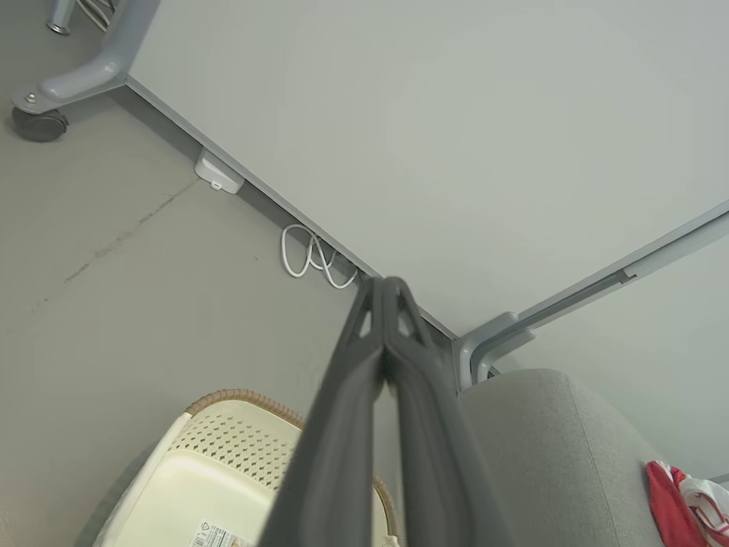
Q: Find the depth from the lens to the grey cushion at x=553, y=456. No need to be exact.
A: It's roughly 52 cm from the lens.
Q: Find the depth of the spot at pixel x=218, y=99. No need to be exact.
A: It's roughly 67 cm from the lens.
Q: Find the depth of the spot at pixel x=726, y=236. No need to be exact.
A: It's roughly 67 cm from the lens.
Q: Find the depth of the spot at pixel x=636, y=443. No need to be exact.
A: It's roughly 59 cm from the lens.
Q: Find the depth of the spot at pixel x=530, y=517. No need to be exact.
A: It's roughly 49 cm from the lens.
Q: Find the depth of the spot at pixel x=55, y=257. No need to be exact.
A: It's roughly 51 cm from the lens.
